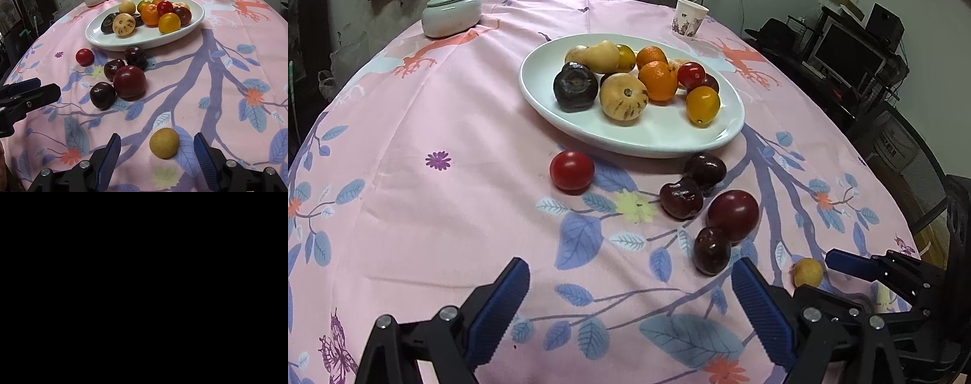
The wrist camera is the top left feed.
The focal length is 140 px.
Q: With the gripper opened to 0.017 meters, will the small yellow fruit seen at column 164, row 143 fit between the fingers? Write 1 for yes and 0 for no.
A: 0
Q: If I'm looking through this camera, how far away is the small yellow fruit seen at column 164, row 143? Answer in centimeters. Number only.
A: 12.0
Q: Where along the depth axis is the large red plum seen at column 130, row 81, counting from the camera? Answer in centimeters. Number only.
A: 15.8
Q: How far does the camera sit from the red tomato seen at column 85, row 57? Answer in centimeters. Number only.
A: 22.0
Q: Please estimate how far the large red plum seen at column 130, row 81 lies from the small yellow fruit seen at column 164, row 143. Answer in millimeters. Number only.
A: 78
